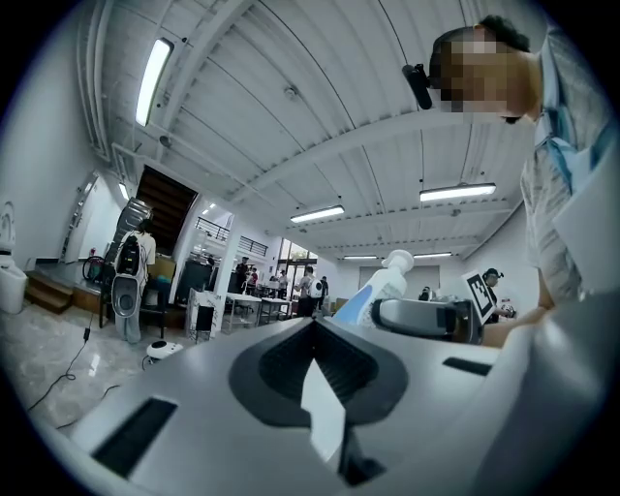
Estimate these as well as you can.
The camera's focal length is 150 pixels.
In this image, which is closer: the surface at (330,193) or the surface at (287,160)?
surface at (287,160)
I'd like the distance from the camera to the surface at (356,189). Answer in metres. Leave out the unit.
2.34
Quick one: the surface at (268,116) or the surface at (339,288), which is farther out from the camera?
surface at (339,288)
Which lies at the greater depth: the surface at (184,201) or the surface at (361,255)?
surface at (361,255)
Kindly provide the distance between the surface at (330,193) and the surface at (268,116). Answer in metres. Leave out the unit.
1.59
